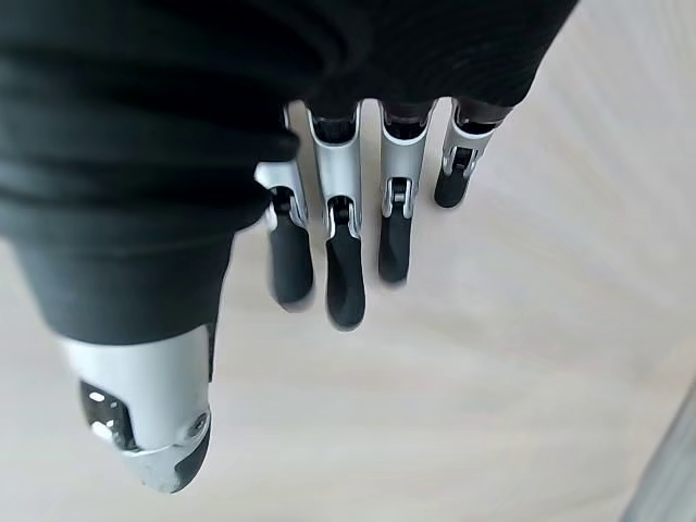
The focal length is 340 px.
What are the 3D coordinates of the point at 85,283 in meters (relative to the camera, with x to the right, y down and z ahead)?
(-0.040, 0.001, 0.056)

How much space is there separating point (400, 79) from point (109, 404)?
0.294 feet

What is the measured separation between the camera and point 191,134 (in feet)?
0.16

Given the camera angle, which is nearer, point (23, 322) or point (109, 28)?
point (109, 28)

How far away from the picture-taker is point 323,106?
0.08 m

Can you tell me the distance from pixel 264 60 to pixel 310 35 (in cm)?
1.0

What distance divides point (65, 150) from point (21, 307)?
138 millimetres

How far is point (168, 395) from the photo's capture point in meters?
0.07

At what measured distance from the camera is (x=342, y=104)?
8.2 cm

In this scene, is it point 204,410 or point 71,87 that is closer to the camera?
point 71,87

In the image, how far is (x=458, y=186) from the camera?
0.570ft

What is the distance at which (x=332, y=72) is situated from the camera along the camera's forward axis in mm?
66

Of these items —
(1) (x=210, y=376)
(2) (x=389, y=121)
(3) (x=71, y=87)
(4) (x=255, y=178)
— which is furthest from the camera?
(2) (x=389, y=121)

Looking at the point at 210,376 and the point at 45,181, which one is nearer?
the point at 45,181

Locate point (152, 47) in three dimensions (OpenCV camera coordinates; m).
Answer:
(-0.023, -0.029, 0.043)

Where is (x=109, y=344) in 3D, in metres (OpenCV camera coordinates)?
(-0.039, 0.011, 0.060)

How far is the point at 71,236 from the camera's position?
2.00 inches

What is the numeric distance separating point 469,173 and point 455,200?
0.03m

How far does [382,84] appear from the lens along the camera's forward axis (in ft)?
0.25

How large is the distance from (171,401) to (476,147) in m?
0.14

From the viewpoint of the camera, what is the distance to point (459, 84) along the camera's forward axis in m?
0.08

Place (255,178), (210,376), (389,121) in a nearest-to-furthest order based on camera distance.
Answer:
(255,178) → (210,376) → (389,121)

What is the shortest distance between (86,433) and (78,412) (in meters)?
0.01
